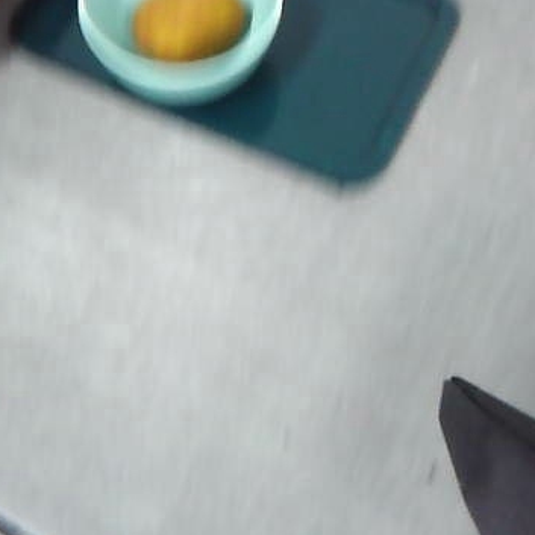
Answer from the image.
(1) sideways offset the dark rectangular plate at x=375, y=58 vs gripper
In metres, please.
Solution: 0.118 metres to the right.
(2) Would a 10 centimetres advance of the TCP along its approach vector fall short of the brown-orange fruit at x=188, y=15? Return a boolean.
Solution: True
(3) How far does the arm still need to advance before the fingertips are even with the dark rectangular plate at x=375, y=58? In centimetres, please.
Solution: Approximately 34.4 centimetres.
